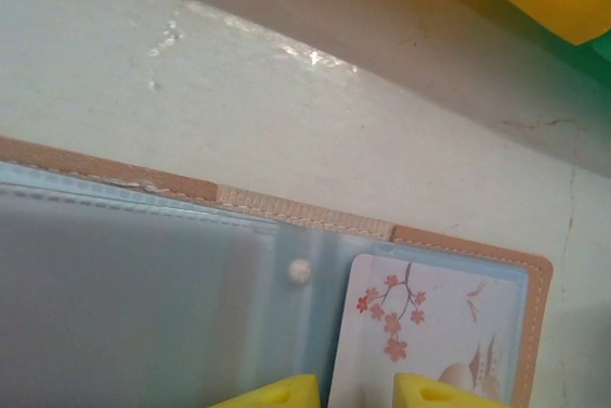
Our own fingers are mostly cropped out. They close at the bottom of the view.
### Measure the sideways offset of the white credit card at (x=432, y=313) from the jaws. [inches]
0.8in to the right

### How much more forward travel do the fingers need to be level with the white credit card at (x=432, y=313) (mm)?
23mm

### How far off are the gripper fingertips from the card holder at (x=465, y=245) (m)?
0.054m

